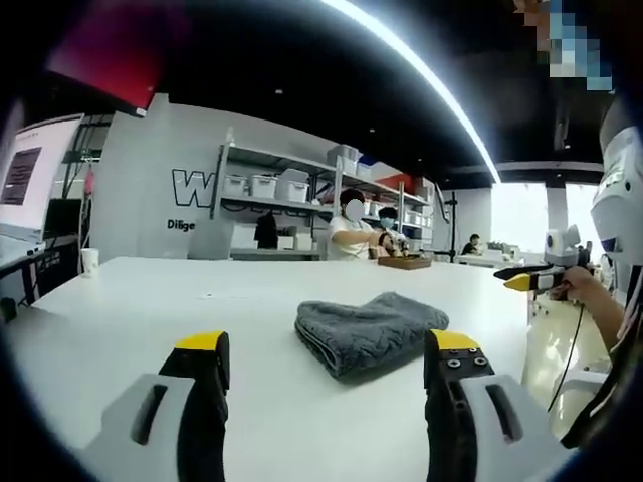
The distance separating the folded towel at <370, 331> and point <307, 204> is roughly 2.29 meters.
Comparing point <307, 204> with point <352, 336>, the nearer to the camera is point <352, 336>.
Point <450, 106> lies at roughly 1.86 meters from the camera.
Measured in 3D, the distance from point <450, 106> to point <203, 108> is 3.18 meters.
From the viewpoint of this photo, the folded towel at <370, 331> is 0.26 meters away.
